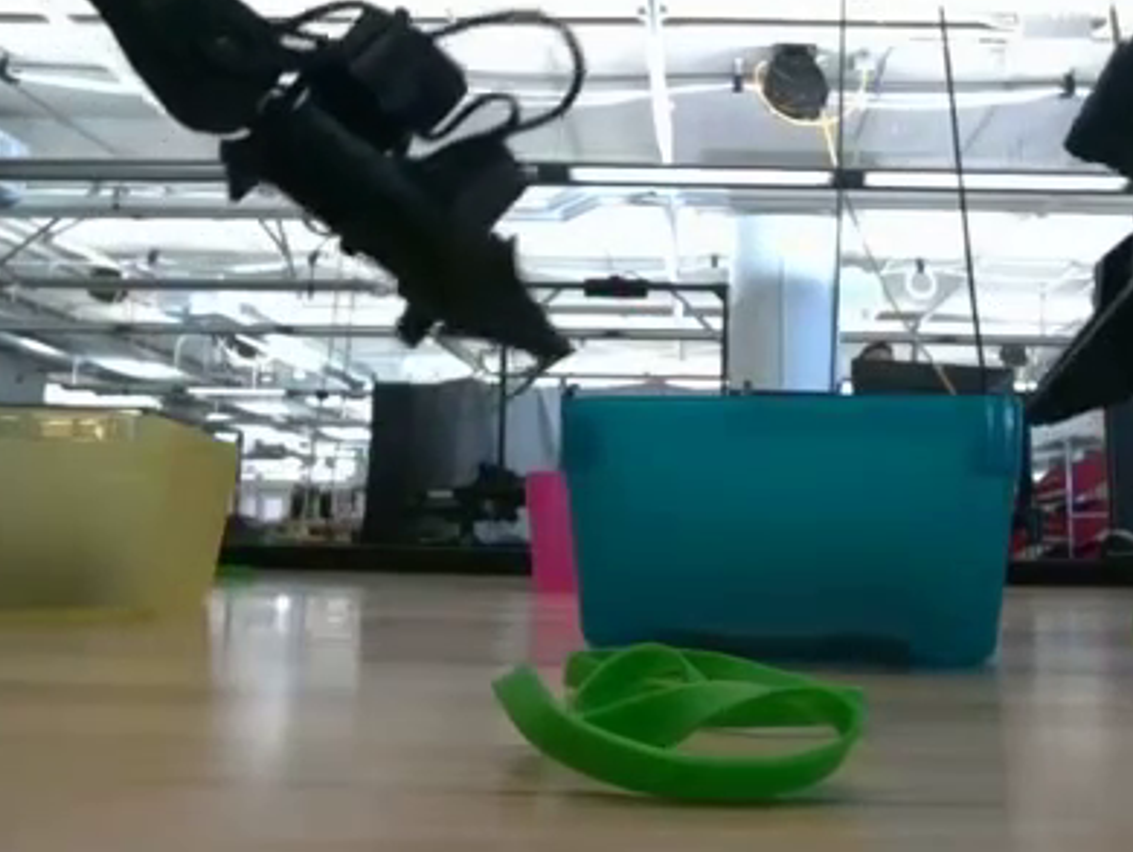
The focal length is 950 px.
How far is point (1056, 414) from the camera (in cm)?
34.2
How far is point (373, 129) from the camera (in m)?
0.57
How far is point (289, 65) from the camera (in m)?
0.52
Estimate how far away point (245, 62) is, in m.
0.51
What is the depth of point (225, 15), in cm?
50.3
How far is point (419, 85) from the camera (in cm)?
57.8
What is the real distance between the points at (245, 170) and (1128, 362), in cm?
46.2
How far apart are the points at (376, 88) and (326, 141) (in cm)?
4.7
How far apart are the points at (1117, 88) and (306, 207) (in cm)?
42.9
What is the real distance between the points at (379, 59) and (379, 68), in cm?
0.6
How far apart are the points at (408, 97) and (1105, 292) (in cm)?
41.1
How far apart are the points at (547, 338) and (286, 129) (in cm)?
18.7
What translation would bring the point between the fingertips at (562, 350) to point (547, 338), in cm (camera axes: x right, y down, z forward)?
-0.8, -0.6, -1.0
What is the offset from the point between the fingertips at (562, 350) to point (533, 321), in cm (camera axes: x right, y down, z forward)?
-1.6, -1.7, -1.6
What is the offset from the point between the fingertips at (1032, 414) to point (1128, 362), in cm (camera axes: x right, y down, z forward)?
1.7, -1.7, -4.3
